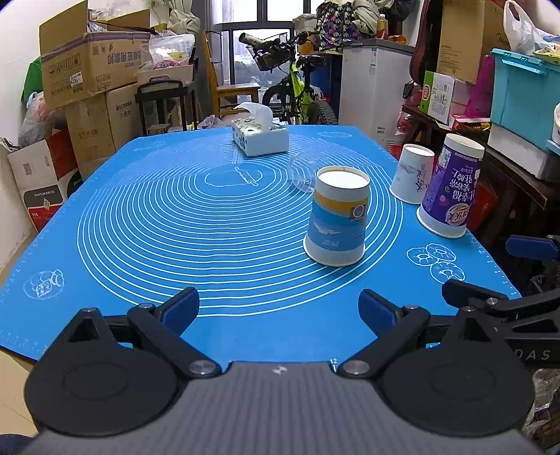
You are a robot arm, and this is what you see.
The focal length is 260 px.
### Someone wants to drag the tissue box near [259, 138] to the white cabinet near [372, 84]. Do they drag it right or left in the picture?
Right

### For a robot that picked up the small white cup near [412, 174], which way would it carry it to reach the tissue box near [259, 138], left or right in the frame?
Left

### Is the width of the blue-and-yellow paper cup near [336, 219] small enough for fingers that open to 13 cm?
Yes

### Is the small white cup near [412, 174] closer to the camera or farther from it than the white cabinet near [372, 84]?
Closer

